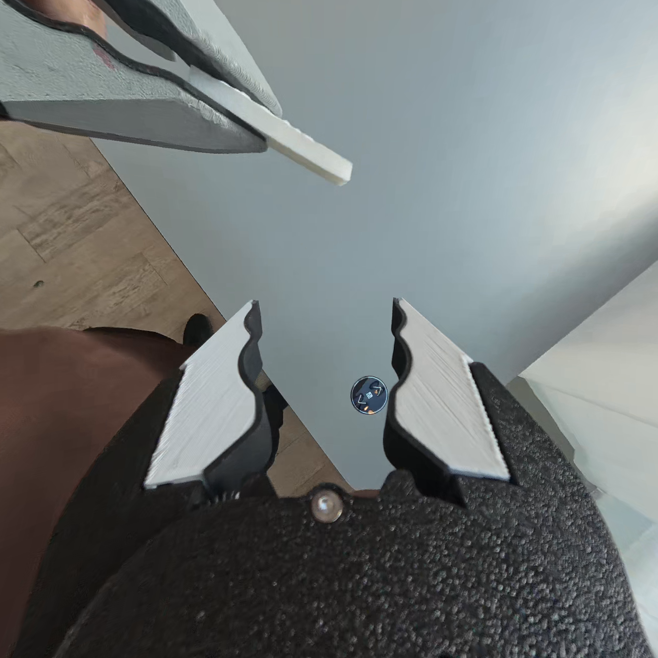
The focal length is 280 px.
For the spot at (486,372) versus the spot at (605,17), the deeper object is the spot at (605,17).
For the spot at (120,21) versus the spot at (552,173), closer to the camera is the spot at (120,21).
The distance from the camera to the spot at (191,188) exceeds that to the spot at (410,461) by 17 centimeters.
